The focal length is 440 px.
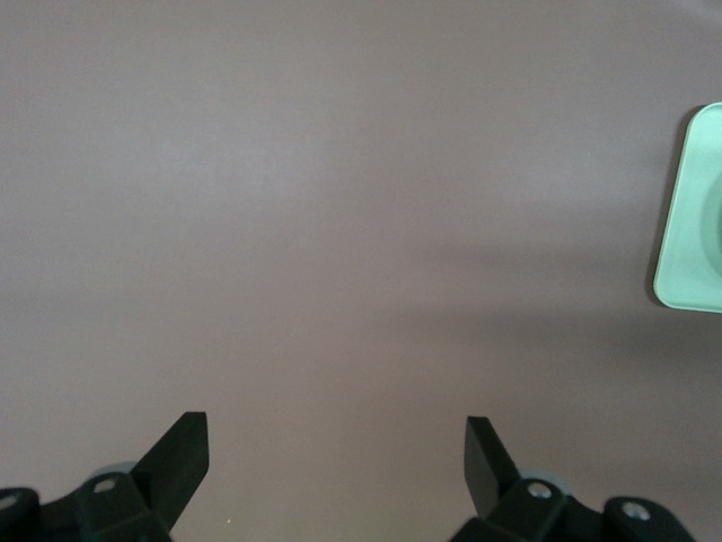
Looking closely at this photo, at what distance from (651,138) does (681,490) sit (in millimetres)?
505

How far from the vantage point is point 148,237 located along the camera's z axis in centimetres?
57.5

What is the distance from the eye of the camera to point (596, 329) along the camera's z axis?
1.961ft

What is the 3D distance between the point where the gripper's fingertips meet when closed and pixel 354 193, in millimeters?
437

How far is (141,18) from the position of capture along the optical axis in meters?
0.533

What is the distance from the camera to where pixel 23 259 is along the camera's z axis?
0.578 metres

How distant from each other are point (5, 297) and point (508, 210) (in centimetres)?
68.4

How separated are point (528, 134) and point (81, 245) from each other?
1.977 ft

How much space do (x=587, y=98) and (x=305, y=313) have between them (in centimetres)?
45.8

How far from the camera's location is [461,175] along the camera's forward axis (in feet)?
1.854

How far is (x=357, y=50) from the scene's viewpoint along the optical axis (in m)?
0.540

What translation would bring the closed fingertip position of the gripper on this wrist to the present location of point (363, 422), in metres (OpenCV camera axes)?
(0.009, 0.145, 0.452)

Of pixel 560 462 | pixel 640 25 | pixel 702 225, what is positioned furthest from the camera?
pixel 560 462

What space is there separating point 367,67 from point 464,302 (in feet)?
1.072

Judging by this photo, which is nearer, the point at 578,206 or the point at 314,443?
the point at 578,206

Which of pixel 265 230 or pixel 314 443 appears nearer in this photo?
pixel 265 230

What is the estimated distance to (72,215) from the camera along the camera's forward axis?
57.0 cm

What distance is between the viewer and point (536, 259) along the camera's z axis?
1.912 ft

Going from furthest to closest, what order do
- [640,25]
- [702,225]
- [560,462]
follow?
[560,462] > [702,225] > [640,25]

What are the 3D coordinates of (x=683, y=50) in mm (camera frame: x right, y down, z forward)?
(398, -282, 543)

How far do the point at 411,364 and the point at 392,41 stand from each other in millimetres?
419

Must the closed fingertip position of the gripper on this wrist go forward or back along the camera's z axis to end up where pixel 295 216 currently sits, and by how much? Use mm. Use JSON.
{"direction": "forward", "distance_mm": 408}

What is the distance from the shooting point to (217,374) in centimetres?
60.5

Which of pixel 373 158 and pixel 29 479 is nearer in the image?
pixel 373 158

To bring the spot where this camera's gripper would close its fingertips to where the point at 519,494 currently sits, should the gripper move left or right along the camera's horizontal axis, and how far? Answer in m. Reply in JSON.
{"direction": "right", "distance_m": 0.048}

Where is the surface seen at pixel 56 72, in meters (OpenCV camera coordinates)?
(-0.384, -0.253, 0.542)

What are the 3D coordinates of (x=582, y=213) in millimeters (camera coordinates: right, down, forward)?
(288, -82, 574)
